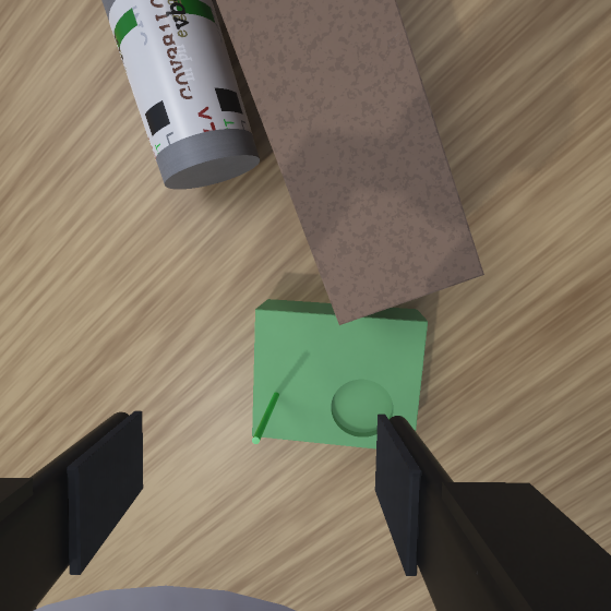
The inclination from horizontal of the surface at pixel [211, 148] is 22 degrees.
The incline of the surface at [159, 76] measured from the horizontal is 6 degrees.
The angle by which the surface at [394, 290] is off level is 0 degrees.
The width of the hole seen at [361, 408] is 4.0 centimeters.
